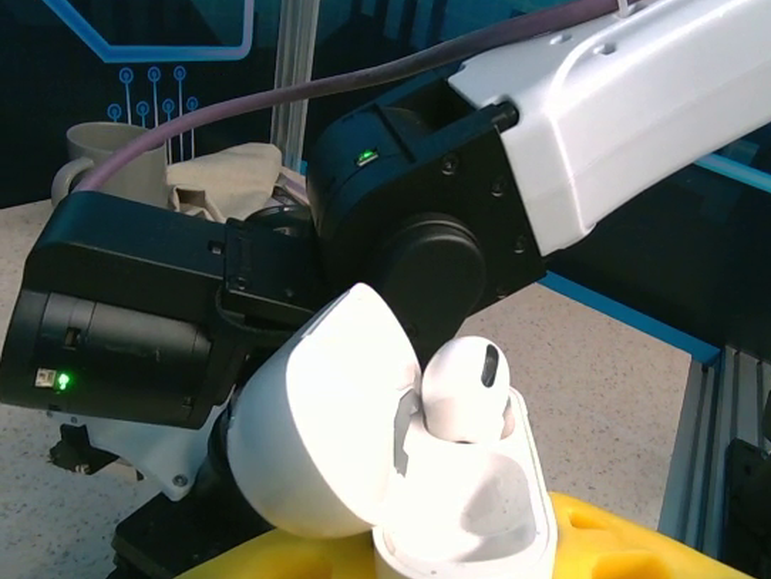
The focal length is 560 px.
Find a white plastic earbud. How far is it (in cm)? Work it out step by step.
Pixel: (465, 376)
Edges: (421, 390), (508, 390)
Size in the image = 508 - 421 = 87 px
True size ~ 1.4 cm
Distance from the camera = focal length * true size / size in the image = 560 * 1.4 / 87 = 9.0 cm
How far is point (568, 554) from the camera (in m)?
0.067
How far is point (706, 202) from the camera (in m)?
0.676
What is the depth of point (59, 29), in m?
0.552
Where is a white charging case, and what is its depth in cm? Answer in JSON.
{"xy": [333, 454], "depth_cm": 6.1}
